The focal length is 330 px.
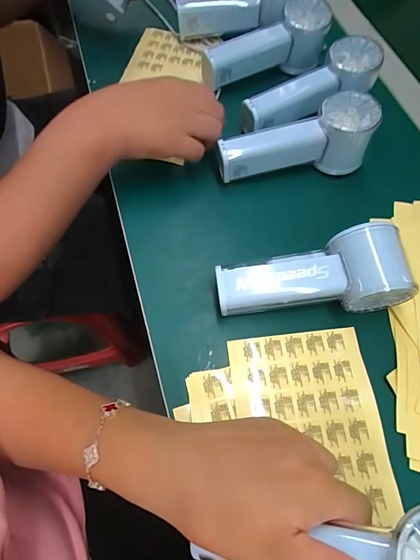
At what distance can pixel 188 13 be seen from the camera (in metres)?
0.400

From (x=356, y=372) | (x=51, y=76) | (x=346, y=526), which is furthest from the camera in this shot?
(x=51, y=76)

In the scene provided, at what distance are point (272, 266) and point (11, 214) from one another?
21.3 centimetres

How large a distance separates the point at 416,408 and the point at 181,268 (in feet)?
0.716

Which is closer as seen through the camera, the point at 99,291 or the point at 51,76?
the point at 99,291

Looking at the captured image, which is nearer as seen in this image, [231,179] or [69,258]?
[231,179]

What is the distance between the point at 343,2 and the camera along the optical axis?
543 mm

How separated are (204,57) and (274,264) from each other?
24.7 cm

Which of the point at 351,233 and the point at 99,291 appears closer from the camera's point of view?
the point at 351,233

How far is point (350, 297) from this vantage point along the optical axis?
0.254m

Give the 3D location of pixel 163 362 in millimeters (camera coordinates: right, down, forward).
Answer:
(-38, 67, 268)

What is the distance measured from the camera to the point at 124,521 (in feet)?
1.166

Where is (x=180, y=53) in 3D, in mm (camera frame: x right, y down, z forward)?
(-37, -290, 424)

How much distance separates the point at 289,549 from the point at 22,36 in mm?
1254

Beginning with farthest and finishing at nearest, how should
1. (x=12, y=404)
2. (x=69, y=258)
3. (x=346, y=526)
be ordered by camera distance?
(x=69, y=258), (x=12, y=404), (x=346, y=526)

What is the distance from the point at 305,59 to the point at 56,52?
0.918m

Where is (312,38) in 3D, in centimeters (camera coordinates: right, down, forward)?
(11.6, -27.4, 37.6)

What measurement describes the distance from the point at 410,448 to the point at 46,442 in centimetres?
25.2

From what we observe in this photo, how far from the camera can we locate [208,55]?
34.9cm

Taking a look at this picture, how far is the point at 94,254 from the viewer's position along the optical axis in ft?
1.581

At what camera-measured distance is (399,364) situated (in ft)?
0.876

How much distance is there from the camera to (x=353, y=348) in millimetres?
266

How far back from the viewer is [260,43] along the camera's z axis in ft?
1.201
